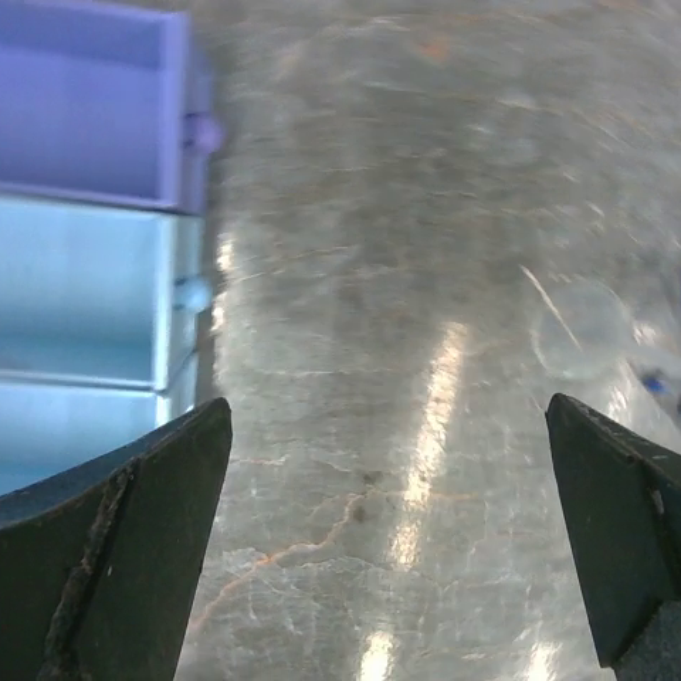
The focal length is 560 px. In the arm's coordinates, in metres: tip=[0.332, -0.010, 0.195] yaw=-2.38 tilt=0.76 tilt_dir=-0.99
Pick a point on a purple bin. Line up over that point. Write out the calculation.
Purple bin: pixel (77, 100)
Going straight down, the gripper lands at: (340, 333)
Offset right in the picture ~ -0.130 m
Offset up in the picture ~ 0.121 m
Picture right, in the arm's axes = (cos(yaw), sin(yaw)) = (cos(-2.38), sin(-2.38)) = (-0.724, -0.690)
Picture up, in the arm's axes = (-sin(yaw), cos(yaw)) = (0.690, -0.724)
Move = offset right * picture right + offset up * picture up = -0.130 * (-0.724, -0.690) + 0.121 * (0.690, -0.724) = (0.178, 0.002) m
Target = tip + move = (0.332, -0.010) + (0.178, 0.002) = (0.510, -0.008) m
Distance to move = sqrt(0.178**2 + 0.002**2) = 0.178 m
Lined up to begin with (within 0.02 m)? 0.178 >= 0.02, so no
